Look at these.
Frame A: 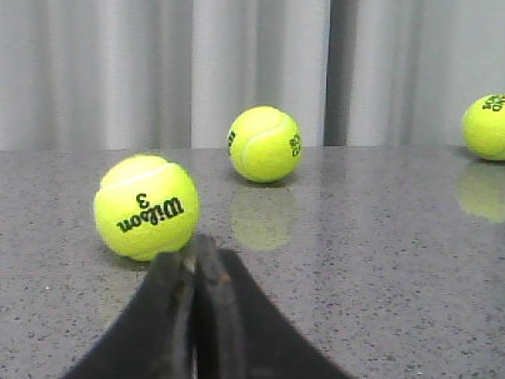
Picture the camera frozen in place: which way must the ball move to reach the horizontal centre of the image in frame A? right
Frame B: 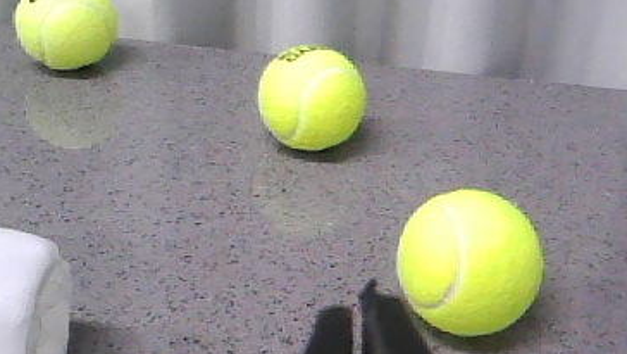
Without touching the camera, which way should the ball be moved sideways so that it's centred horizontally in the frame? left
